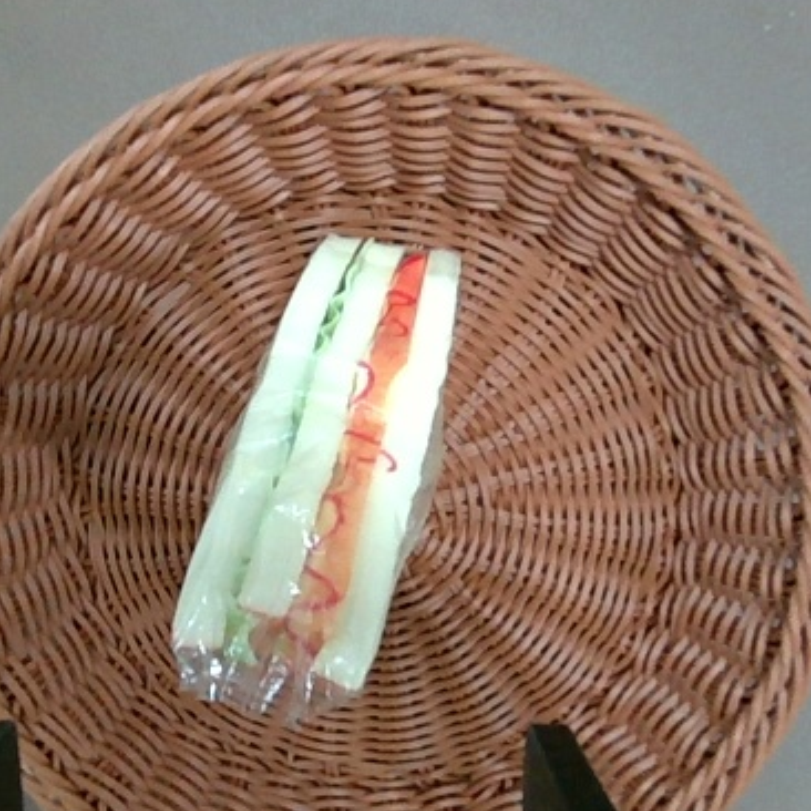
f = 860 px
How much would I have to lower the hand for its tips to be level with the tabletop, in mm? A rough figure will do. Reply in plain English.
The drop is 163 millimetres.
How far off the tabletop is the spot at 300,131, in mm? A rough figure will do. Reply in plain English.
Its height is 38 millimetres.
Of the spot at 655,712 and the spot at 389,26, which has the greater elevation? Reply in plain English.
It's the spot at 655,712.
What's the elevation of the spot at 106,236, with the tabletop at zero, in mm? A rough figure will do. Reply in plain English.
Its height is 40 millimetres.
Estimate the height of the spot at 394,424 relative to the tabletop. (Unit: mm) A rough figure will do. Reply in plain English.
Its height is 83 millimetres.
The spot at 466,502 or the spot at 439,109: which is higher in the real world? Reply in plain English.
The spot at 439,109 is higher.
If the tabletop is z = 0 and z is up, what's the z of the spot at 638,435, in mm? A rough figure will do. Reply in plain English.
Its height is 16 millimetres.
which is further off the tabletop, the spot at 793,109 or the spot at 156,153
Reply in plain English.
It's the spot at 156,153.
